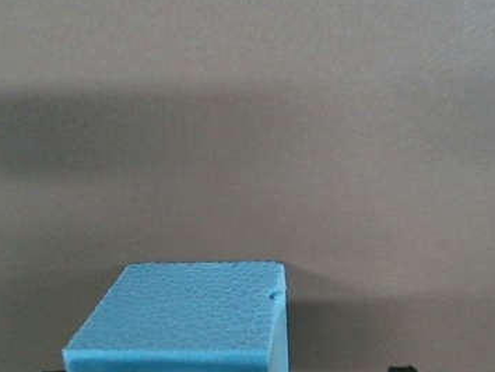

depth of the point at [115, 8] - 17.5 cm.
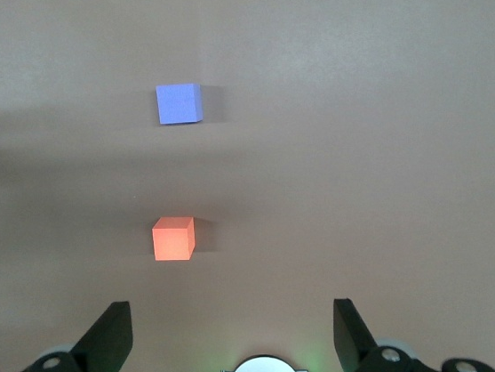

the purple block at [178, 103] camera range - 54.4 cm.
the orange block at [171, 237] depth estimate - 60.7 cm.
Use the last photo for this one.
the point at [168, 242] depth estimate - 60.9 cm.
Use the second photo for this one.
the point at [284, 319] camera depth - 70.6 cm.
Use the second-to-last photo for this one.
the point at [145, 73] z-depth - 17.9 cm.
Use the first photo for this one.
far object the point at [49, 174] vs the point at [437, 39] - The point at [49, 174].
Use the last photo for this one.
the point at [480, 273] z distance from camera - 65.8 cm.
